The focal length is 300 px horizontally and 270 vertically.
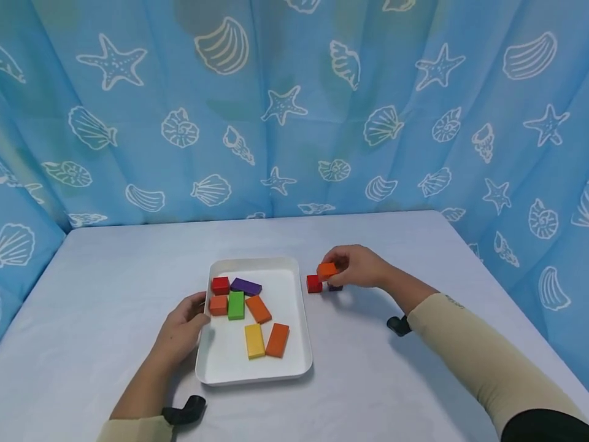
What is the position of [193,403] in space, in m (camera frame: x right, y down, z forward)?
(-0.150, 0.301, 0.457)

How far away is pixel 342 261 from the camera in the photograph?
61.0 cm

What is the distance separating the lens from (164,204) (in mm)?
753

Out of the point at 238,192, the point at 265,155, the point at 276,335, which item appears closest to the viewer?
the point at 276,335

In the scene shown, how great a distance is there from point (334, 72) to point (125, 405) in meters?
0.684

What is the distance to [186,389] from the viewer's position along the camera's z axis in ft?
1.601

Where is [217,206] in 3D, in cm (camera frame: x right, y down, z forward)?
(-19.9, -4.2, 78.9)

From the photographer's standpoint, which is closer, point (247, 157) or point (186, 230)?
point (247, 157)

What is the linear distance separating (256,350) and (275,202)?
1.339 feet

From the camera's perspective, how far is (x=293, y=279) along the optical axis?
2.143 feet

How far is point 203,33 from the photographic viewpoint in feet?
1.674

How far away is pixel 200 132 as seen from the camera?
2.124 ft

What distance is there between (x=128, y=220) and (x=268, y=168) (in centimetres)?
39.3

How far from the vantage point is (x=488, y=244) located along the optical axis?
80.0 centimetres

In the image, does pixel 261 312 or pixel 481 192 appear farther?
pixel 481 192

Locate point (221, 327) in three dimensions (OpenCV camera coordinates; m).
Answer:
(-0.137, 0.220, 0.572)

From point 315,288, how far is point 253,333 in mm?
164

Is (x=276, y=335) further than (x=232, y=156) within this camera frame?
No

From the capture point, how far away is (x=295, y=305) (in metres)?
0.606

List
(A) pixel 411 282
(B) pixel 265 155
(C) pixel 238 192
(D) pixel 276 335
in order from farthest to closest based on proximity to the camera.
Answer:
1. (C) pixel 238 192
2. (B) pixel 265 155
3. (D) pixel 276 335
4. (A) pixel 411 282

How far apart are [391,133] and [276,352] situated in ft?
1.858

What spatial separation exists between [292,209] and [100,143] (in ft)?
1.494

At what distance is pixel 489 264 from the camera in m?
0.802
